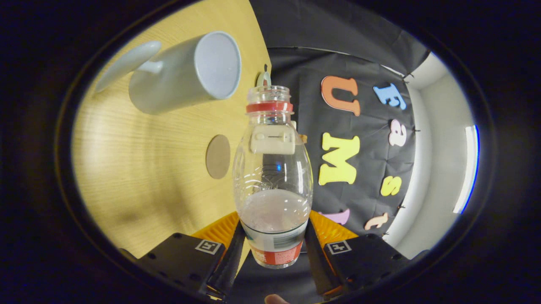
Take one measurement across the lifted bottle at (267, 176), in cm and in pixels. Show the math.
Physical size ≈ 5.7 cm
Edge pixels: (233, 179), (311, 174)
Size in the image = √((311 − 233)² + (179 − 174)²) = 78 px
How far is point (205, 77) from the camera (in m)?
0.066
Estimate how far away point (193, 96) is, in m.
0.076
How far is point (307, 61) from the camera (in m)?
0.728
